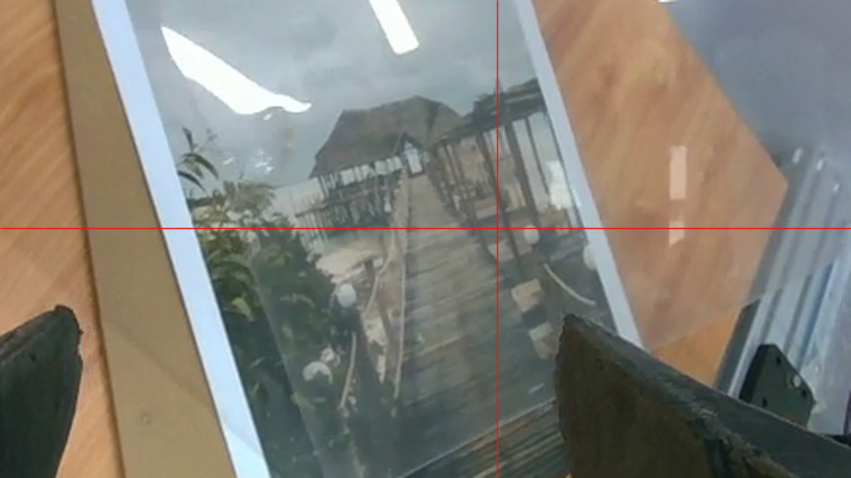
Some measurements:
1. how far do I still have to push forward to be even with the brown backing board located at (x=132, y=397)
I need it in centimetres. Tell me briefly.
9.3 cm from the fingertips.
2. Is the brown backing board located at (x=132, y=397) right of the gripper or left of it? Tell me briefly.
My answer: left.
